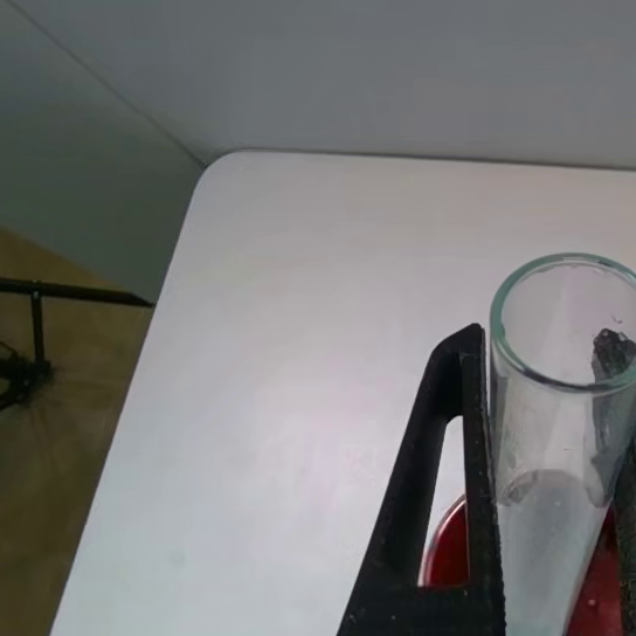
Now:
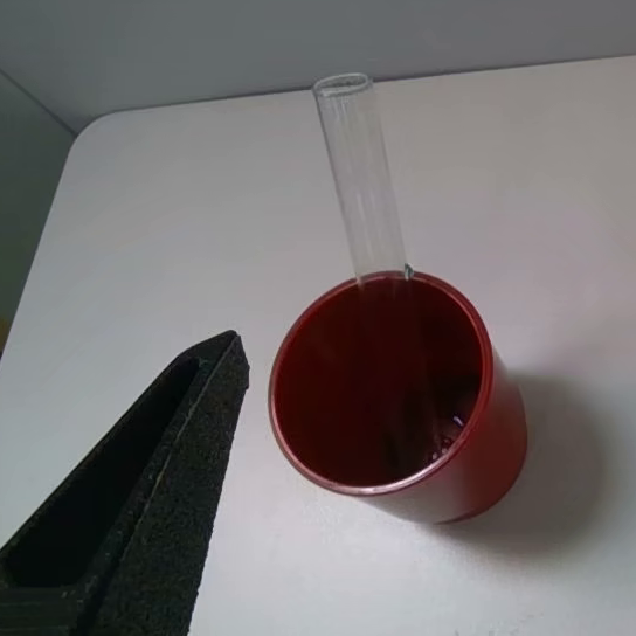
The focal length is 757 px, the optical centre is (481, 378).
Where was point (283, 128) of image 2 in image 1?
[421, 200]
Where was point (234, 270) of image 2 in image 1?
[363, 353]
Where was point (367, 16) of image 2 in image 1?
[530, 115]
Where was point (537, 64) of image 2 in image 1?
out of view
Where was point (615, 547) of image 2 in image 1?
out of view
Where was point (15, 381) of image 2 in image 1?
[140, 432]
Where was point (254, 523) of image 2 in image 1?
hidden
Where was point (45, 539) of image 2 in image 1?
on the gripper
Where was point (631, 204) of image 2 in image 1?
out of view
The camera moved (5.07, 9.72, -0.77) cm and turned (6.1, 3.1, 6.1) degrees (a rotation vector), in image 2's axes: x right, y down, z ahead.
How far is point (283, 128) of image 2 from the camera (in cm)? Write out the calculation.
Match in image 1: (421, 200)
Lens distortion: small
With the camera's turn undone = (421, 200) rotated by (-6.1, -3.1, -6.1) degrees = (367, 292)
Disparity in y = 292 − 128 = 164 px
Pixels from centre = 292 − 378 = -86 px
Depth = (focal length × move down − pixels from centre × move ahead) / disparity = (757 × 9.72 − (-86) × (-0.77)) / 164 = (7358.04 − 66.22) / 164 = 7291.82 / 164 = 44.5 cm
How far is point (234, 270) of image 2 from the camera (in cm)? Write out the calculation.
Match in image 1: (363, 353)
Lens distortion: small
With the camera's turn undone = (363, 353) rotated by (-6.1, -3.1, -6.1) degrees = (323, 449)
Disparity in y = 449 − 270 = 179 px
Pixels from centre = 449 − 378 = 71 px
Depth = (focal length × move down − pixels from centre × move ahead) / disparity = (757 × 9.72 − 71 × (-0.77)) / 179 = (7358.04 − (-54.67)) / 179 = 7412.71 / 179 = 41.4 cm
